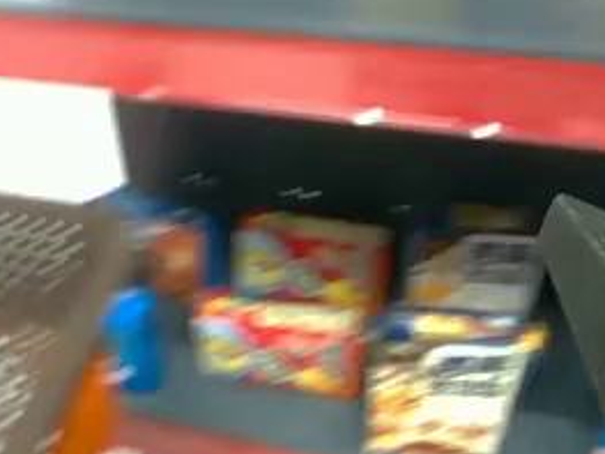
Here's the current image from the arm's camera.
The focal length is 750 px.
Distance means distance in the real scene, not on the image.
Distance between the spot at (261, 86) and the spot at (491, 259) please 0.339 m
Distance between the spot at (247, 224) and the spot at (371, 49) please 0.366 m
Distance between the spot at (408, 445) and the spot at (424, 291) please 0.144 m
Depth of the spot at (247, 224) from the viewer? 0.764 m
Does the spot at (233, 70) appear closer to the camera than the spot at (408, 445) in this picture? Reply YES or NO. YES
camera to the spot at (491, 259) distance pls 0.697 m
